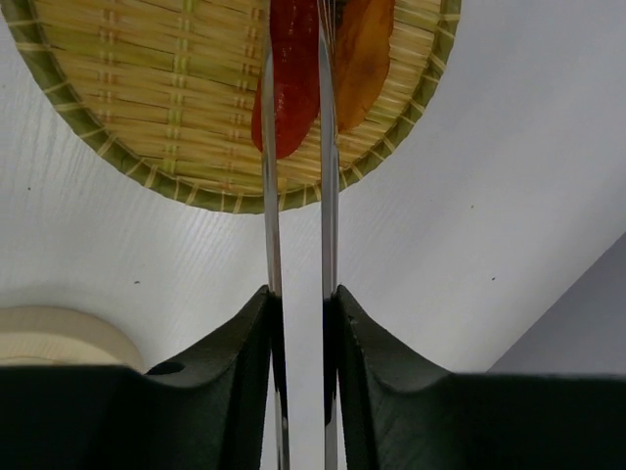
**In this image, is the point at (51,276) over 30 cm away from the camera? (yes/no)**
no

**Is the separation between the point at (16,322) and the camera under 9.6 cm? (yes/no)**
no

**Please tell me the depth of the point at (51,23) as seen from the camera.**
Looking through the camera, the point at (51,23) is about 14.0 cm away.

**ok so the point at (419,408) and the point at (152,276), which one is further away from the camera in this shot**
Of the two, the point at (419,408) and the point at (152,276), the farther is the point at (152,276).

